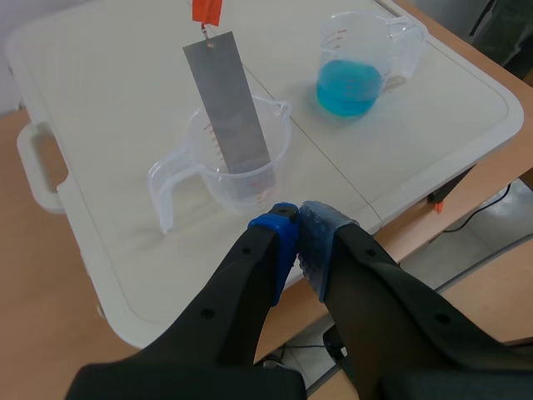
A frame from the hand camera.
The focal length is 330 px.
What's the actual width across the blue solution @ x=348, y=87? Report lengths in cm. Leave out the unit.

7.2

